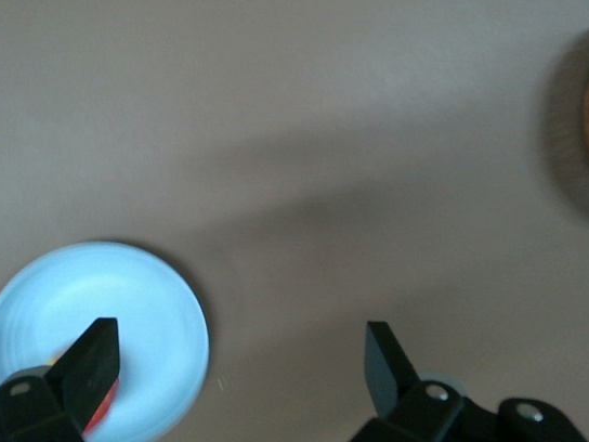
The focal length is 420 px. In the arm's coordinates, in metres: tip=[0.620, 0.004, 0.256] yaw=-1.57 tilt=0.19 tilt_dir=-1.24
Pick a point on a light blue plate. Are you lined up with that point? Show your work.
Light blue plate: pixel (79, 284)
Where the gripper would land: (214, 242)
Error right in the picture ≈ -0.128 m
Error up in the picture ≈ -0.035 m
Picture right, in the arm's axes = (cos(yaw), sin(yaw)) = (cos(-1.57), sin(-1.57)) = (0.001, -1.000)
Picture up, in the arm's axes = (-sin(yaw), cos(yaw)) = (1.000, 0.001)
Move = error right × picture right + error up × picture up = -0.128 × (0.001, -1.000) + (-0.035) × (1.000, 0.001) = (-0.035, 0.128) m
Goal = tip + move = (0.620, 0.004) + (-0.035, 0.128) = (0.585, 0.132) m
Length of the move = √((-0.035)² + 0.128²) = 0.133 m
Lined up (within 0.02 m)? 0.133 ≥ 0.02, so no
